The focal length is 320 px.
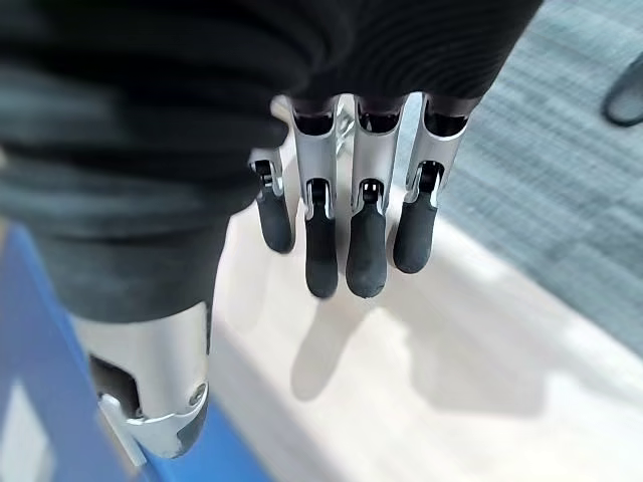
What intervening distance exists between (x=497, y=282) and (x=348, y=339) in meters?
0.076

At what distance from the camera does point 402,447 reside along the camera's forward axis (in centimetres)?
16.0

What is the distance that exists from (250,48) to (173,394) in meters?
0.071

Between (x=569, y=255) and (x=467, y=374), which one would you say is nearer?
(x=467, y=374)

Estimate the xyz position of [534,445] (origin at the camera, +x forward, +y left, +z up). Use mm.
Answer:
(131, -96, -79)

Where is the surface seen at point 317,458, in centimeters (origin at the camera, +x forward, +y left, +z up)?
(18.4, -0.7, -11.7)

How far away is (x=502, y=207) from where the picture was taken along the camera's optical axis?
24.20 inches

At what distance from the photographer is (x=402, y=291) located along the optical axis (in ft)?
0.498

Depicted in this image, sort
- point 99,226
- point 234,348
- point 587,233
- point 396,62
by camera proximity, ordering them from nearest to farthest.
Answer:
point 99,226 < point 396,62 < point 234,348 < point 587,233

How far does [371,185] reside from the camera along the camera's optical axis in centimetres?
12.4

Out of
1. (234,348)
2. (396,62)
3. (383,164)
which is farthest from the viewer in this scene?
(234,348)

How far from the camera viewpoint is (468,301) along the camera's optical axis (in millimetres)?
138

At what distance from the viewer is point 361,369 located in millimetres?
167

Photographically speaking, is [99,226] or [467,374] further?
[467,374]

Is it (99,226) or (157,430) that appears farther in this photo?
(157,430)

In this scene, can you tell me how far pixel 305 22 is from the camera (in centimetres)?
5.3

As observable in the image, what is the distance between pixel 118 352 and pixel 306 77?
66mm

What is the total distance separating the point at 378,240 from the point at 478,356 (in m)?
0.070

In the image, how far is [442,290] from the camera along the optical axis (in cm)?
14.3

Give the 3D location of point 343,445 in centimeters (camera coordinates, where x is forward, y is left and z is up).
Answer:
(17.6, -2.1, -10.5)

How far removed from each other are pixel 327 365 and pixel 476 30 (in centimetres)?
15.7

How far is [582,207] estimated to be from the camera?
560 mm

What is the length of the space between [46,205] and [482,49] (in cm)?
9.0
